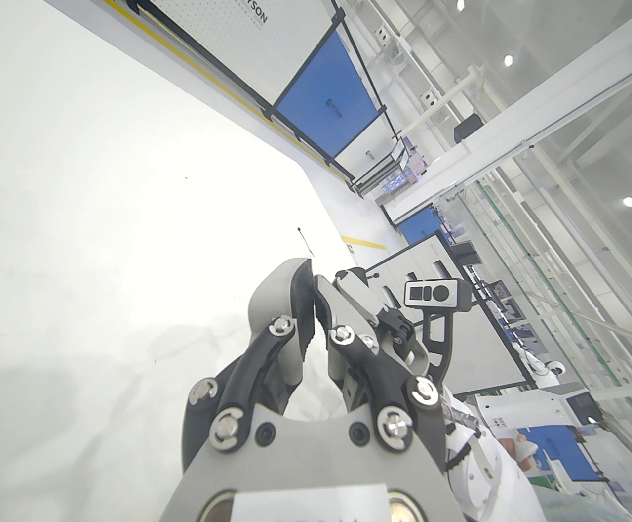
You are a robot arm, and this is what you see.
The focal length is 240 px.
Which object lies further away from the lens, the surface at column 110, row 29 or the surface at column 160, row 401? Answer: The surface at column 110, row 29, it's more distant.
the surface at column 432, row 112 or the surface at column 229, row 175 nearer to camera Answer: That's the surface at column 229, row 175.
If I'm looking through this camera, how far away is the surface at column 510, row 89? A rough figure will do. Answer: Roughly 119 in.
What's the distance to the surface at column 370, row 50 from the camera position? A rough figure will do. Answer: It's 142 in away.
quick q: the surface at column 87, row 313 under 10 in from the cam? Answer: Yes.
